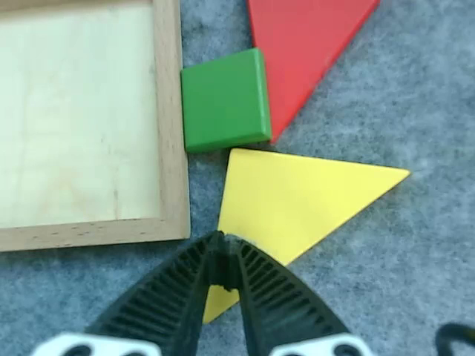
Let's figure out how wide the green square is.
A) 24 mm
B) 35 mm
C) 74 mm
D) 51 mm
Answer: B
The green square located at (x=224, y=99) is how far from the yellow triangle located at (x=297, y=201)?
A) 23 mm
B) 103 mm
C) 218 mm
D) 49 mm
Answer: D
